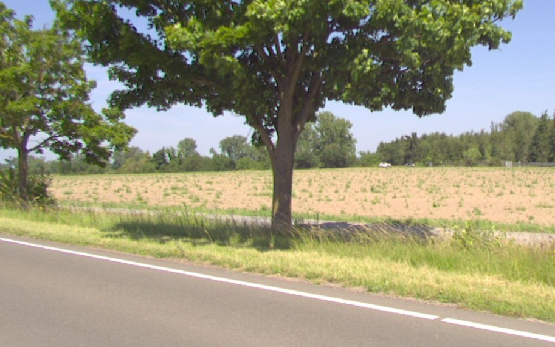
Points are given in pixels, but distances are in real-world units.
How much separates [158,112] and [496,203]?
22285 mm

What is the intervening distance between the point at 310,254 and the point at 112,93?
7197mm

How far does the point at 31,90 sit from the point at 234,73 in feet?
42.6

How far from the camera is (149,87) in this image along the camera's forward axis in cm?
1546

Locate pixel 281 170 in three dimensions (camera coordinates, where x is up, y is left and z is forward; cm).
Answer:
(7, -12, 1360)

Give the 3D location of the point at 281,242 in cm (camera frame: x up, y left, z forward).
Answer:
(-127, -10, 1175)

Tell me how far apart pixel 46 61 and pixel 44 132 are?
287 cm

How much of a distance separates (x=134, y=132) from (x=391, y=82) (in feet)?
60.1

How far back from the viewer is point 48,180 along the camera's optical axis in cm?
3007

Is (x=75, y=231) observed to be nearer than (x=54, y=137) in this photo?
Yes

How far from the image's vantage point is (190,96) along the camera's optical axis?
16529 mm

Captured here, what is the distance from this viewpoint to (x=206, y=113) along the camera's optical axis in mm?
17764

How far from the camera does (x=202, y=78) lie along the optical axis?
14.9 m

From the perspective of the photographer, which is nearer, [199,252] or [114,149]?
[199,252]

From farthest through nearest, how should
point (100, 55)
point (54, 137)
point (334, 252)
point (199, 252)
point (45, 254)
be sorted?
1. point (54, 137)
2. point (100, 55)
3. point (45, 254)
4. point (199, 252)
5. point (334, 252)

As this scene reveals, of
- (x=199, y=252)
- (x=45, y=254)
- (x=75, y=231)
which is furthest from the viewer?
(x=75, y=231)

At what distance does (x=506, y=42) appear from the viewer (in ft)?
39.2

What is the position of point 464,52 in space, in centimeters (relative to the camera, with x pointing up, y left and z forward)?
(221, -349, 1095)

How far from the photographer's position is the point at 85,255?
1227cm

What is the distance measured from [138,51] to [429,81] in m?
6.50

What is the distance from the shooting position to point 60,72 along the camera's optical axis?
2490cm

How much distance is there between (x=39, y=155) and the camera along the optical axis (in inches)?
1041

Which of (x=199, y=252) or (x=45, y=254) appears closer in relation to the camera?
(x=199, y=252)
